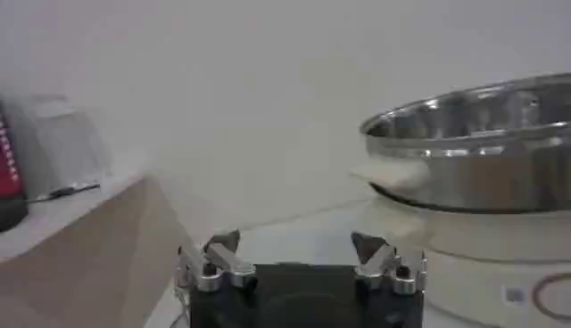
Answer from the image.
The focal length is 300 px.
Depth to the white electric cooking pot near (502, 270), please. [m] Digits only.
0.296
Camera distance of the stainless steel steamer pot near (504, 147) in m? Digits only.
0.247
